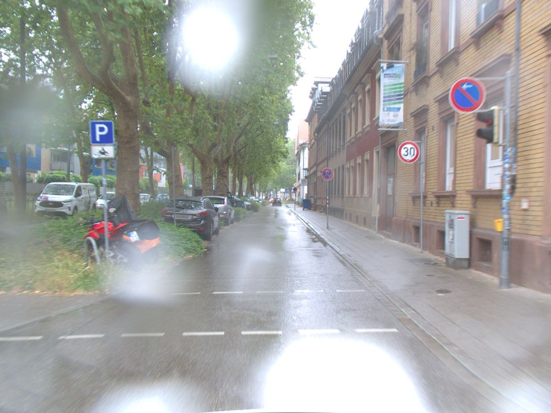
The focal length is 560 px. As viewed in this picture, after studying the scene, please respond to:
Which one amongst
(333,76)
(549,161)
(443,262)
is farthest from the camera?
(333,76)

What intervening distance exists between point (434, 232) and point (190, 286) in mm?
7665

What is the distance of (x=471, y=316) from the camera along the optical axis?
7.33 m

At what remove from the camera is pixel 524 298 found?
8.52 meters

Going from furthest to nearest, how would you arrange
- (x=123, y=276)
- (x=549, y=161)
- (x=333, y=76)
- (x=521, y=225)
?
1. (x=333, y=76)
2. (x=123, y=276)
3. (x=521, y=225)
4. (x=549, y=161)

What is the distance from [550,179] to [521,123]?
142 centimetres

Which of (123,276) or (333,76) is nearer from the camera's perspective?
(123,276)

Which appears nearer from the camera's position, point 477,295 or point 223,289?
point 477,295

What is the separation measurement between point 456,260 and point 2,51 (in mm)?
9351

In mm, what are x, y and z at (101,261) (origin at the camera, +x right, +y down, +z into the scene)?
(-3208, 971, 10325)

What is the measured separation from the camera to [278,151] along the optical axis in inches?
2986

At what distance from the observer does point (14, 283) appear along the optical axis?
9.65 metres

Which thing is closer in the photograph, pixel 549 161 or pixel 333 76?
pixel 549 161

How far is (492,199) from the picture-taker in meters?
11.1

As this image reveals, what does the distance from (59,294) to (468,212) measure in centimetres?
826

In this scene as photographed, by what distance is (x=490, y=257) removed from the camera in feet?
38.1

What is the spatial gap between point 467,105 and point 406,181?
8.96m

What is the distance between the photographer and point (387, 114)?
1848 centimetres

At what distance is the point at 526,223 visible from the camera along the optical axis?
31.3 ft

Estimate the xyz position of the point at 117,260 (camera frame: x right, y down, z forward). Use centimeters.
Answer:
(-321, 104, 1142)

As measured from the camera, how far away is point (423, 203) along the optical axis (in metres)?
15.4

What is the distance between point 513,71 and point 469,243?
3.59m

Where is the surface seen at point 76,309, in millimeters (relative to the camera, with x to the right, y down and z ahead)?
(-3023, 1497, 8554)
